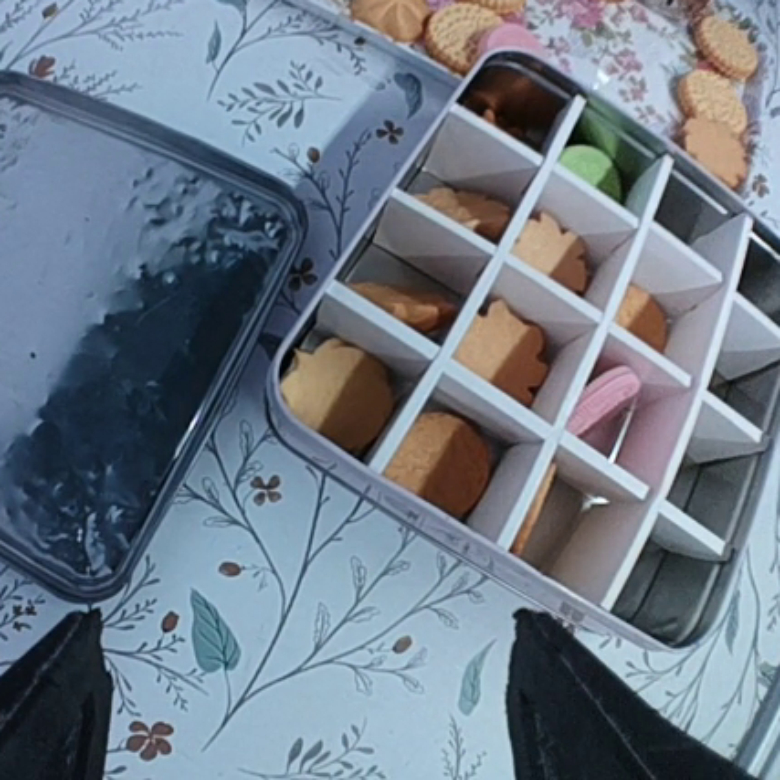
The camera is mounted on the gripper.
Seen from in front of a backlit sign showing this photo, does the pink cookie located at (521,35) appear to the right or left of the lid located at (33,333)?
Right.

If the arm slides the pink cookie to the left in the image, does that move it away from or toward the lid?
Toward.

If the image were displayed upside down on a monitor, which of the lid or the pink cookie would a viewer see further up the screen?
The lid.

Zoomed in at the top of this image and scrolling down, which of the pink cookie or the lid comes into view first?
The pink cookie.

